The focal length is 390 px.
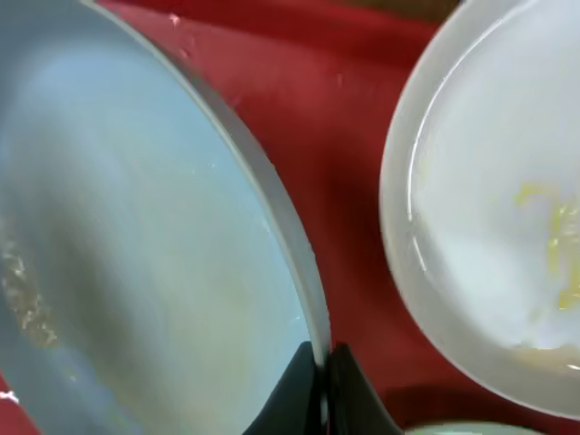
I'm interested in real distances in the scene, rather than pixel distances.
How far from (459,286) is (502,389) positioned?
45 millimetres

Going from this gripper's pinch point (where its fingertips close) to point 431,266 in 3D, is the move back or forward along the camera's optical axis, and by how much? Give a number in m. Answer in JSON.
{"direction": "forward", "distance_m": 0.068}

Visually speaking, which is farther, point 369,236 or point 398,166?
point 369,236

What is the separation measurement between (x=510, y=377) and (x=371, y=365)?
0.194 feet

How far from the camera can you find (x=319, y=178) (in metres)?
0.17

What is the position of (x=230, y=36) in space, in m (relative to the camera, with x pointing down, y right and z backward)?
(-0.080, -0.026, -0.175)

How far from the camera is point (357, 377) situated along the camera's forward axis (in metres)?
0.07

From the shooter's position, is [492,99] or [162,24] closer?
[492,99]

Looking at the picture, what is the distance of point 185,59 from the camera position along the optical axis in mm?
179

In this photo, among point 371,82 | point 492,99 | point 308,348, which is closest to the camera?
point 308,348

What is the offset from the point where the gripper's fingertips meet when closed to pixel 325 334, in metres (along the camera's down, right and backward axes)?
(-0.009, 0.000, 0.010)

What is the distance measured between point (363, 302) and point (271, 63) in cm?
11.5

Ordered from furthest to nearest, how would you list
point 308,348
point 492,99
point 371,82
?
point 371,82
point 492,99
point 308,348

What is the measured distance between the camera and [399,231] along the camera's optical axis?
0.15 m

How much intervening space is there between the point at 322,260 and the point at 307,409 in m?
0.12

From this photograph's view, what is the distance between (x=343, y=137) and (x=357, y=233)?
1.72 inches

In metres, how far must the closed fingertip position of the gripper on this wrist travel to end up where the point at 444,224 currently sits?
0.09

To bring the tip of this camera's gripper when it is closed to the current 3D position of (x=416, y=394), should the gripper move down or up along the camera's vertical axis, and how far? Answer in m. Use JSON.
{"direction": "down", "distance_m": 0.048}

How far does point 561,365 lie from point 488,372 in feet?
0.11

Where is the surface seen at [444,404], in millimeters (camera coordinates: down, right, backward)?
(87, 72, -176)

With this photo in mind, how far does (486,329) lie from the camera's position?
16.3cm

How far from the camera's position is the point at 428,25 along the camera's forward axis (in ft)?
0.51

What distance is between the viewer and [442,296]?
163 millimetres

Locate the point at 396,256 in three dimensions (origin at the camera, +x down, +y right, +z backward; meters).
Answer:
(0.016, 0.043, -0.155)

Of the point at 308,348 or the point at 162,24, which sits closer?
the point at 308,348

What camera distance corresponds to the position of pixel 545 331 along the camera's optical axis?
0.16m

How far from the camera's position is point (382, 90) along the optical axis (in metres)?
0.17
